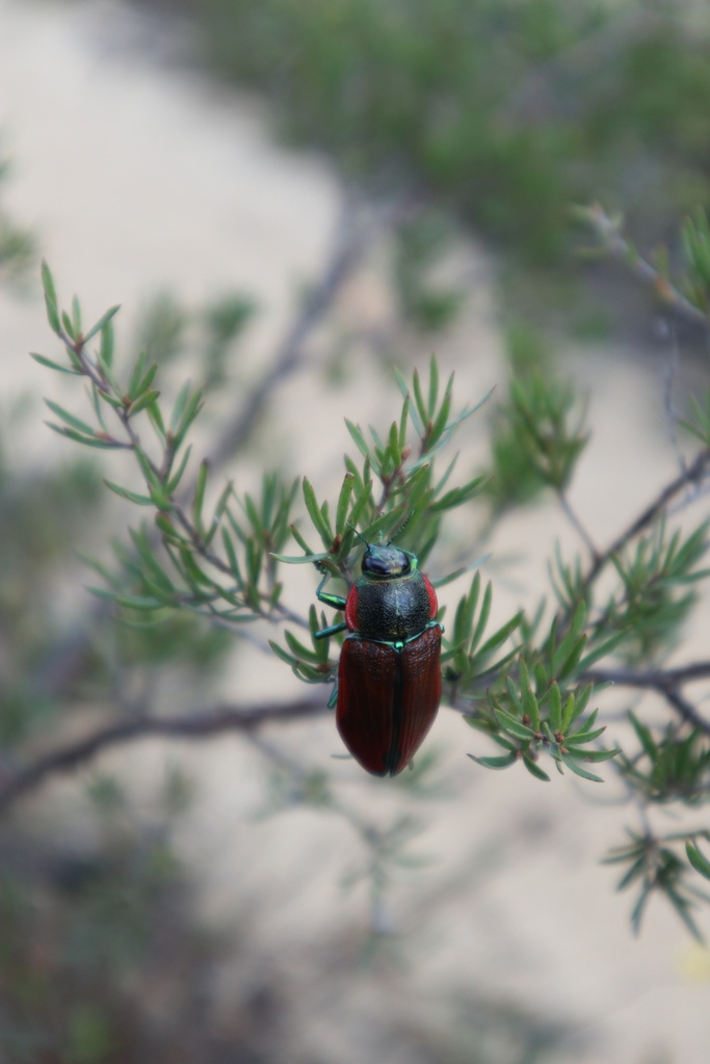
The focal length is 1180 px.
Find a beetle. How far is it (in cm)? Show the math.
Location: (386, 660)
Endpoints: (384, 774), (390, 542)
Span in the image = √((390 - 384)² + (774 - 542)²) = 232 px
Real span ≈ 3.7 cm
Distance from the camera = focal length · real span / span in the image = 1180 · 3.7 / 232 = 18.8 cm
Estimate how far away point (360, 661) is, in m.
0.19
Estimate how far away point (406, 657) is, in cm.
18.9
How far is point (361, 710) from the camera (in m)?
0.19
